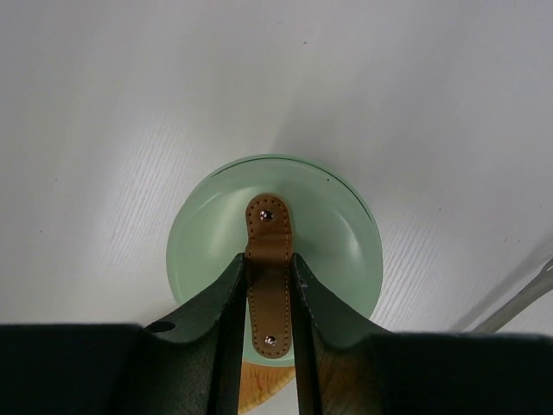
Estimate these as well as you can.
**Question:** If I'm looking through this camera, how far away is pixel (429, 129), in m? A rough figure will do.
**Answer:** 0.30 m

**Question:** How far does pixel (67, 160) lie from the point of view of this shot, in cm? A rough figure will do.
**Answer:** 35 cm

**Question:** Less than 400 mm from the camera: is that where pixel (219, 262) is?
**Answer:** Yes

